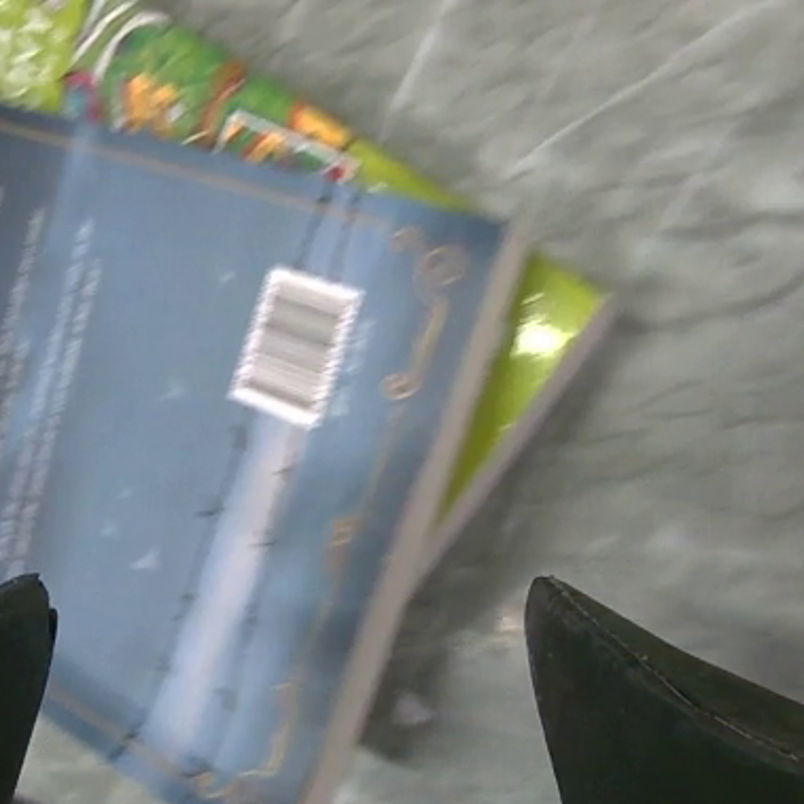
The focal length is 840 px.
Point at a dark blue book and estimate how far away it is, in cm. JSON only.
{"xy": [168, 378], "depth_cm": 19.9}
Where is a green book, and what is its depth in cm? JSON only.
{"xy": [102, 56], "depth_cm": 22.4}
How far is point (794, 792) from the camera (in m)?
0.065
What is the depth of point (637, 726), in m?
0.098
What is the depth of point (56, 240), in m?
0.213
